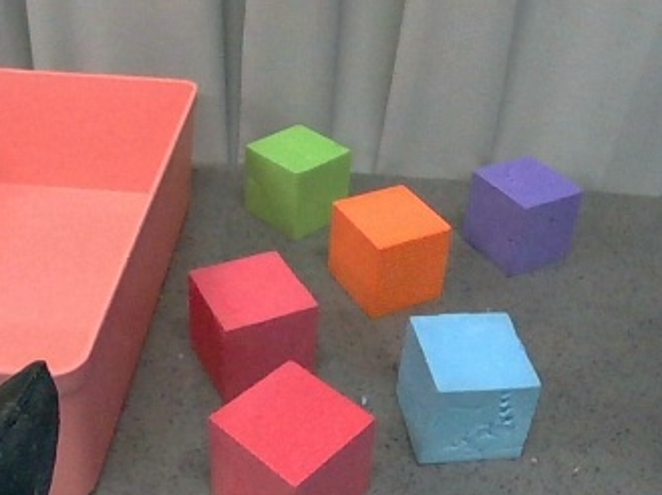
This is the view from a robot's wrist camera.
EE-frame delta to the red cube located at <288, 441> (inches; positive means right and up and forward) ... -0.8, -8.1, +8.1
